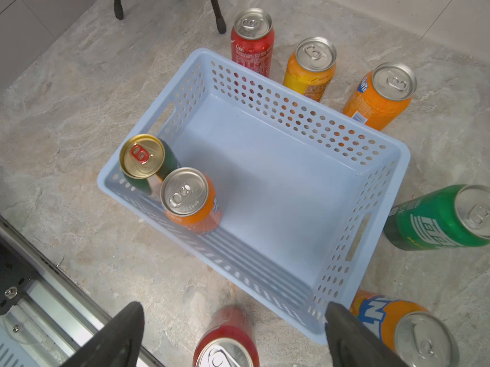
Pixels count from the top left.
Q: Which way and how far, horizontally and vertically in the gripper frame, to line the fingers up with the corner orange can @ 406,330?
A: Right by 15.9 cm, down by 10.1 cm.
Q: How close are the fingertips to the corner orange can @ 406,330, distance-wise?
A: 19.7 cm.
